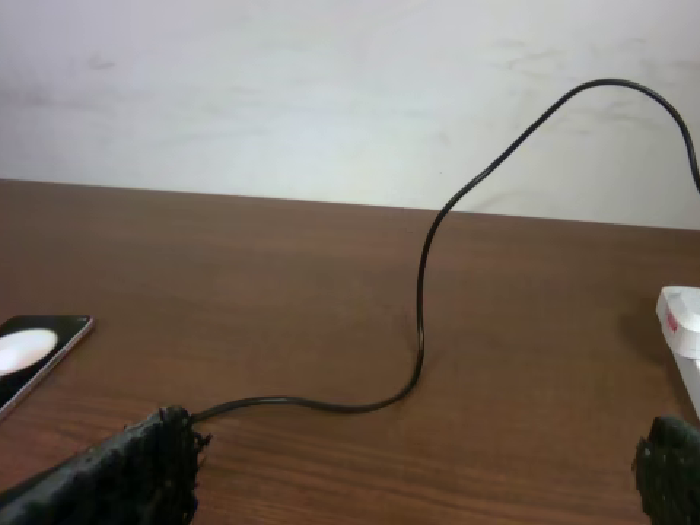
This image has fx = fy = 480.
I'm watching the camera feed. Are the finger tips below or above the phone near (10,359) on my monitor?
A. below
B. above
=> A. below
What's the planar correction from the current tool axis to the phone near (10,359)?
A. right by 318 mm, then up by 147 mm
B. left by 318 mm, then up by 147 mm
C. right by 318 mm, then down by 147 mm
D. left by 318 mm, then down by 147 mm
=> D. left by 318 mm, then down by 147 mm
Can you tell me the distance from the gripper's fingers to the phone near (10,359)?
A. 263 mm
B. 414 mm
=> B. 414 mm
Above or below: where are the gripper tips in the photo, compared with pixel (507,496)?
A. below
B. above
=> B. above
